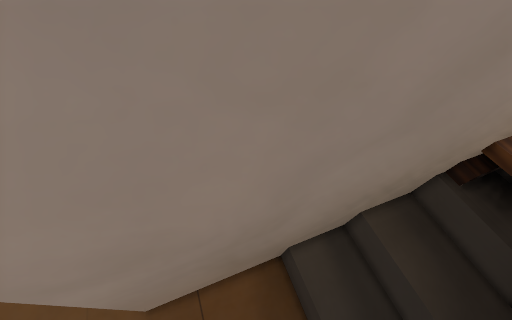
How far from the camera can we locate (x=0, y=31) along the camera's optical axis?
87 mm

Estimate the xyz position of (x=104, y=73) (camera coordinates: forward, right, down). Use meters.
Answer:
(0.114, -0.082, -0.047)

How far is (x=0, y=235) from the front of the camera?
0.183 meters

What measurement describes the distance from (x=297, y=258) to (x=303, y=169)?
2.277 ft

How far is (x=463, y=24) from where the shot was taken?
0.191 meters

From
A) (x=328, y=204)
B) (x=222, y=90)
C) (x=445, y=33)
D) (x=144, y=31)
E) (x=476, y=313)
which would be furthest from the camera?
(x=476, y=313)

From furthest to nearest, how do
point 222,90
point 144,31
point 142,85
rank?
point 222,90 > point 142,85 > point 144,31

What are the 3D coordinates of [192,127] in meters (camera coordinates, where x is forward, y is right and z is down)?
(0.167, -0.051, -0.026)

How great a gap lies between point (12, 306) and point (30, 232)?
3.393ft

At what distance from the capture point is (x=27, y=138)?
0.126 meters

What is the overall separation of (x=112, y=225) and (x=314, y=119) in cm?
25.3

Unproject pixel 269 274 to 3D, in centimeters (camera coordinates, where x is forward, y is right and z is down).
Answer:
(96.0, 6.2, 52.3)

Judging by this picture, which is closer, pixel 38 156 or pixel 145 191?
pixel 38 156

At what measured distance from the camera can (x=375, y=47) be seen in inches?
6.80

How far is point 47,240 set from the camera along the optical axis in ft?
0.702

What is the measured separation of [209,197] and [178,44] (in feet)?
0.632

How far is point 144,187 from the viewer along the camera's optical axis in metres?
0.205

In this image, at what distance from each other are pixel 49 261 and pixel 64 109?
23.8 centimetres

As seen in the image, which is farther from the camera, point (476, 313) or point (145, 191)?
point (476, 313)

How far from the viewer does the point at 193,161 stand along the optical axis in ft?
0.661

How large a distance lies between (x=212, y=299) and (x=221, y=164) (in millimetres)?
884

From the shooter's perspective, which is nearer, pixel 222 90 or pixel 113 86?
pixel 113 86

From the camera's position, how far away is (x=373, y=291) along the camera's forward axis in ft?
2.746
